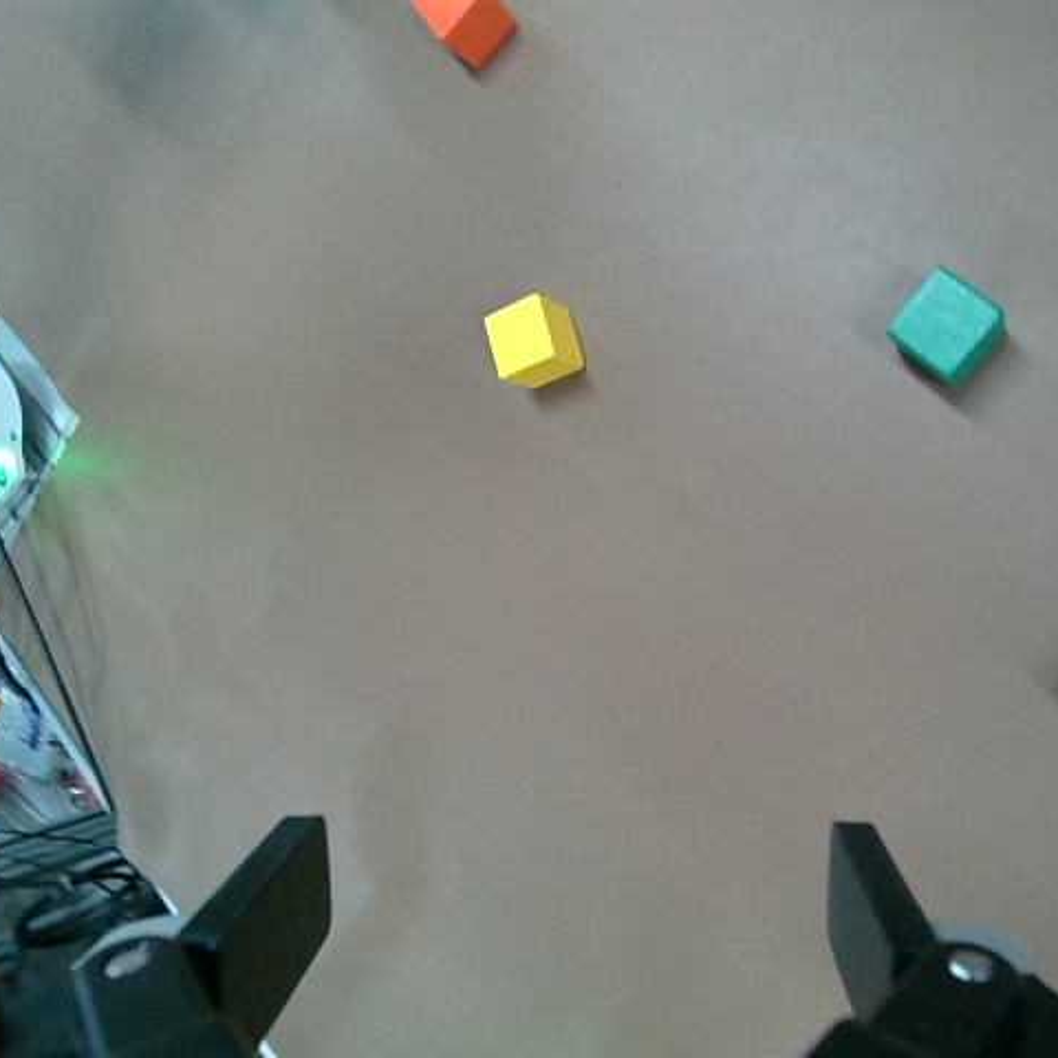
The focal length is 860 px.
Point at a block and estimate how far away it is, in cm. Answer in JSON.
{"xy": [951, 325], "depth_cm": 50.6}
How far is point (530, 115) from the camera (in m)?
0.681
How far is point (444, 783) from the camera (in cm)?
71.2
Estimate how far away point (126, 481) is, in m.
0.877
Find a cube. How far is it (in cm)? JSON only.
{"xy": [534, 340], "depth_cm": 61.7}
